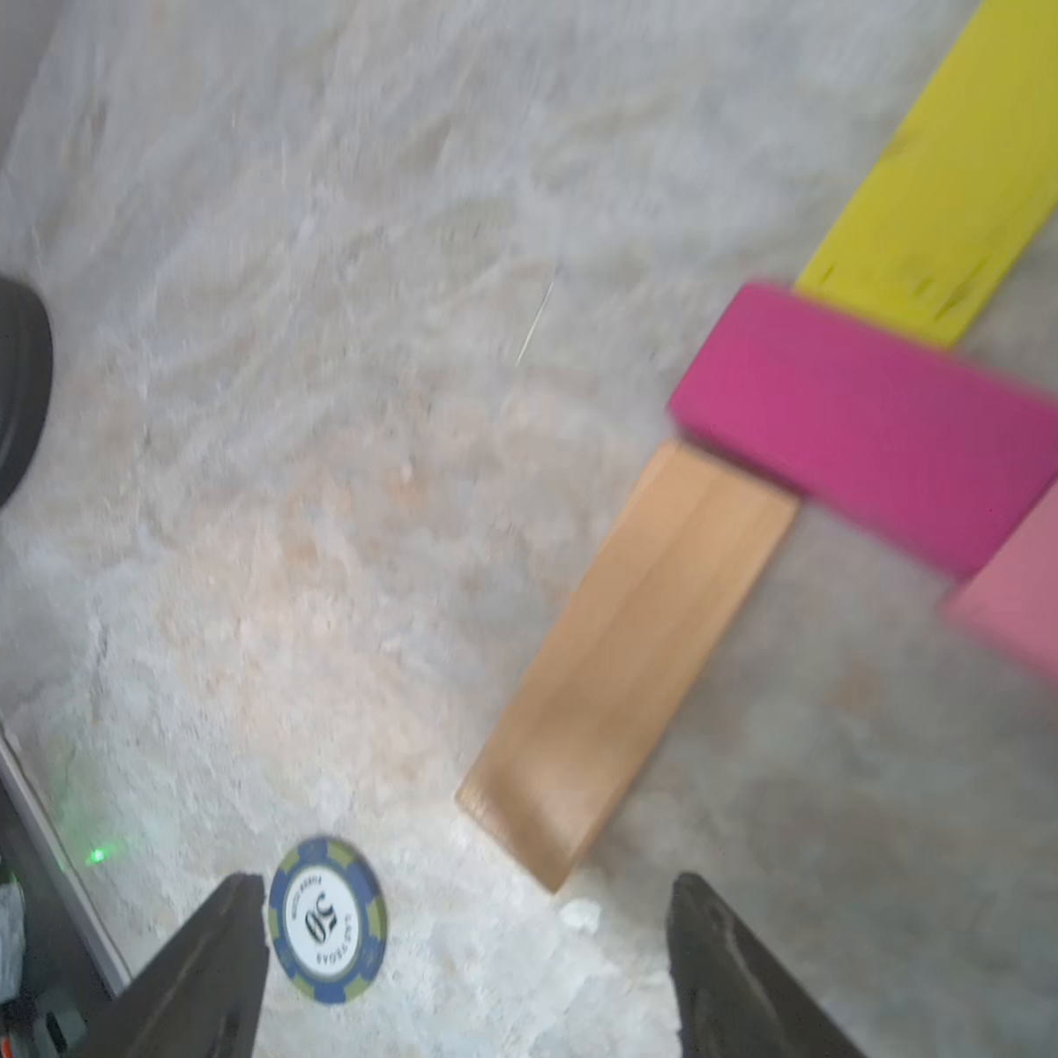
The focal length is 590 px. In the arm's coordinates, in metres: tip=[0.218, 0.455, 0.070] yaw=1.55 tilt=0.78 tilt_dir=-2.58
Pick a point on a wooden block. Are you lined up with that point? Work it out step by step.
Wooden block: pixel (629, 659)
Where the gripper would land if lowered straight down: (550, 837)
Offset right in the picture ≈ 0.019 m
Offset up in the picture ≈ 0.035 m
Picture right, in the arm's axes = (cos(yaw), sin(yaw)) = (cos(1.55), sin(1.55)) = (0.021, 1.000)
Picture up, in the arm's axes = (-sin(yaw), cos(yaw)) = (-1.000, 0.021)
Move = offset right * picture right + offset up * picture up = 0.019 * (0.021, 1.000) + 0.035 * (-1.000, 0.021) = (-0.035, 0.020) m
Target = tip + move = (0.218, 0.455) + (-0.035, 0.020) = (0.183, 0.475) m
Length of the move = sqrt((-0.035)^2 + 0.020^2) = 0.040 m
Lined up (within 0.02 m)? 0.040 >= 0.02, so no
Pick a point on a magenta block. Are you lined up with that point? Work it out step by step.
Magenta block: pixel (875, 425)
Where the gripper would land if lowered straight down: (550, 837)
Offset right in the picture ≈ 0.065 m
Offset up in the picture ≈ 0.075 m
Picture right, in the arm's axes = (cos(yaw), sin(yaw)) = (cos(1.55), sin(1.55)) = (0.021, 1.000)
Picture up, in the arm's axes = (-sin(yaw), cos(yaw)) = (-1.000, 0.021)
Move = offset right * picture right + offset up * picture up = 0.065 * (0.021, 1.000) + 0.075 * (-1.000, 0.021) = (-0.074, 0.067) m
Target = tip + move = (0.218, 0.455) + (-0.074, 0.067) = (0.144, 0.522) m
Length of the move = sqrt((-0.074)^2 + 0.067^2) = 0.100 m
Lined up (within 0.02 m)? 0.100 >= 0.02, so no
